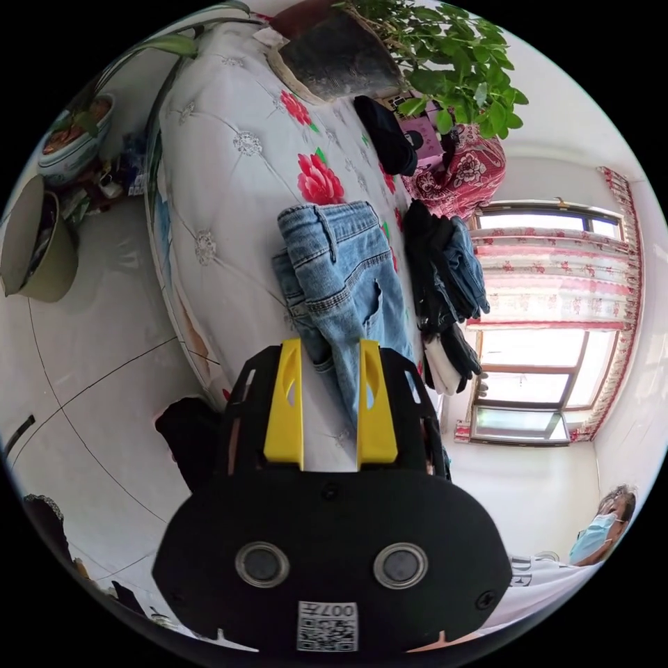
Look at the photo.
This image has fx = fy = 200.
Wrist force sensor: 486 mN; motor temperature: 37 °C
Is it the spot at (229, 181) or the point at (497, 289) that's farther from the camera? Tell me briefly.

It would be the point at (497, 289).

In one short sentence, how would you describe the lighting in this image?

The room is brightly lit, with daylight entering through the window.

What's the depth of the point at (447, 408) in this frame, in m? Tell me briefly.

Depth: 2.2 metres.

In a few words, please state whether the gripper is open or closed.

The gripper is open.

How far is the spot at (229, 181) located from the point at (268, 437), in m? Tell me briefly.

That's roughly 0.2 metres.

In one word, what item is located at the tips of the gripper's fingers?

Jeans

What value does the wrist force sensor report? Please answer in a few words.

486 mN

